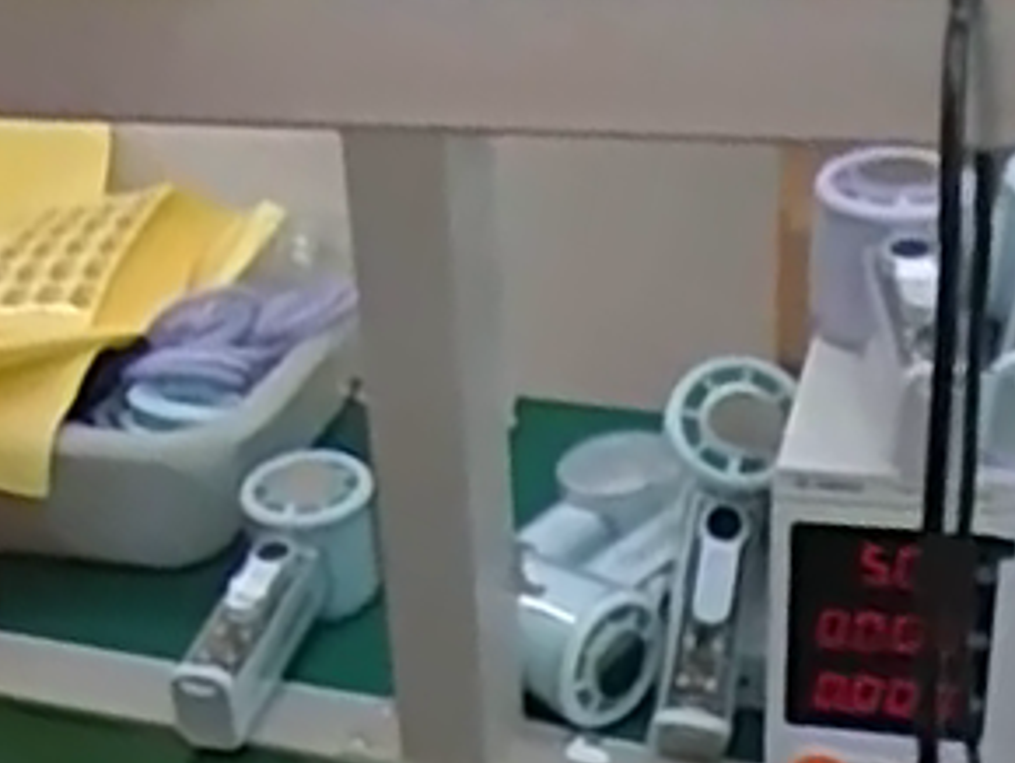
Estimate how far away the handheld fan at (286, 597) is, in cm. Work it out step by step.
Edges: (342, 450), (231, 751)
True span ≈ 13.6 cm
Apparent span = √((342 − 231)² + (751 − 450)²) = 321 px
Focal length ≈ 2020 px
Distance = focal length × true span / apparent span = 2020 × 13.6 / 321 = 85.6 cm
